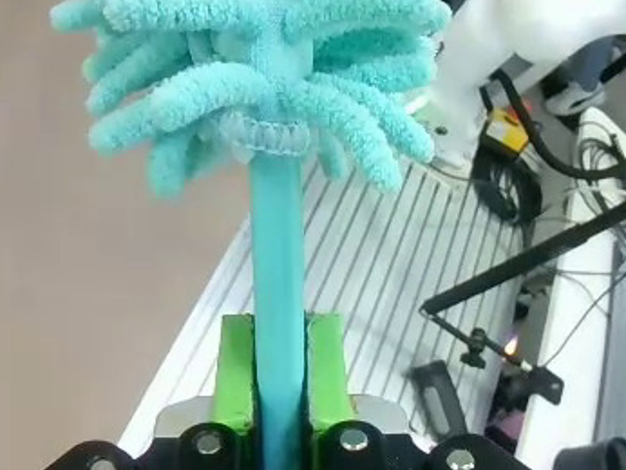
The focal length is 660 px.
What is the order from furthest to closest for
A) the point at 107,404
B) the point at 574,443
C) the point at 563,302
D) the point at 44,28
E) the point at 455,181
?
the point at 455,181
the point at 563,302
the point at 574,443
the point at 44,28
the point at 107,404

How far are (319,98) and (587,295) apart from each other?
107.3 cm

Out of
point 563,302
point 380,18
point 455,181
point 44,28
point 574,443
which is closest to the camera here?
point 380,18

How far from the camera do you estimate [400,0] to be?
0.342ft

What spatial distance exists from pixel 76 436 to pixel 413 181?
710 mm

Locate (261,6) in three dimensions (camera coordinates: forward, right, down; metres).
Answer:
(0.099, -0.008, -0.036)

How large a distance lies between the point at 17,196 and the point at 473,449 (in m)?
0.626

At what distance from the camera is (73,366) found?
603 mm

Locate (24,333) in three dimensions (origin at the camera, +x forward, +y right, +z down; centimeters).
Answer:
(58.8, -27.6, 9.9)

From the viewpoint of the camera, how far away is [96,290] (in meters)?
0.640

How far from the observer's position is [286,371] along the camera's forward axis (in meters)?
0.124

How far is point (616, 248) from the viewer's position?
1.140 metres

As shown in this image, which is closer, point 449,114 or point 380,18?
point 380,18

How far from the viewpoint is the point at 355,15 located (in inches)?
4.07

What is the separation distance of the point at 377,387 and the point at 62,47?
62.2 cm

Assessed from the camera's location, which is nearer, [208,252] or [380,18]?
[380,18]

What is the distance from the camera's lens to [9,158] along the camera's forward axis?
638mm

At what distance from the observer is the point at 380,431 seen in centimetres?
10.9

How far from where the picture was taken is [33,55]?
69.0cm

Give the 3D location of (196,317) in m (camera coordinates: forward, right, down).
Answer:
(0.760, -0.136, 0.098)

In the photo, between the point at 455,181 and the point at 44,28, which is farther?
the point at 455,181

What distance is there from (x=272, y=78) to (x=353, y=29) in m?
0.017

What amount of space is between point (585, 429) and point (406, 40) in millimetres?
994
